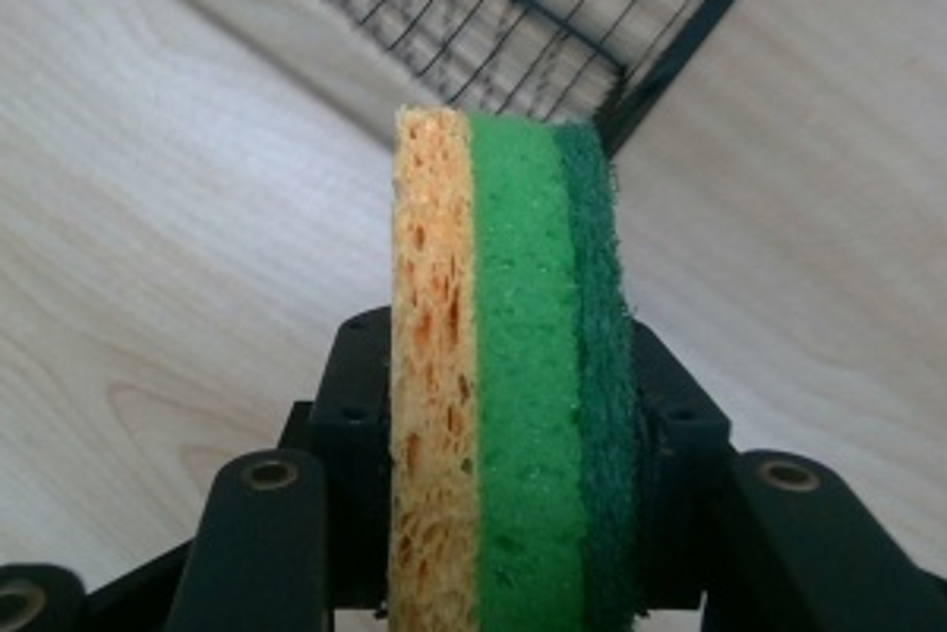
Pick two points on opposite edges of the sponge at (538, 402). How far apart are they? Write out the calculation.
True size ≈ 2.6 cm
Edges: (393, 402), (632, 402)
Size in the image = 632 - 393 = 239 px
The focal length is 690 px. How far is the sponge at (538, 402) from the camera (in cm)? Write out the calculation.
Distance from the camera = focal length × true size / size in the image = 690 × 2.6 / 239 = 7.5 cm
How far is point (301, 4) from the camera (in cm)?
21.4
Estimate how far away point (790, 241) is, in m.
0.20
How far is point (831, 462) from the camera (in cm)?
18.9
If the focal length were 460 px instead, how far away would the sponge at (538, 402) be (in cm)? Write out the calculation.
Distance from the camera = focal length × true size / size in the image = 460 × 2.6 / 239 = 5.0 cm
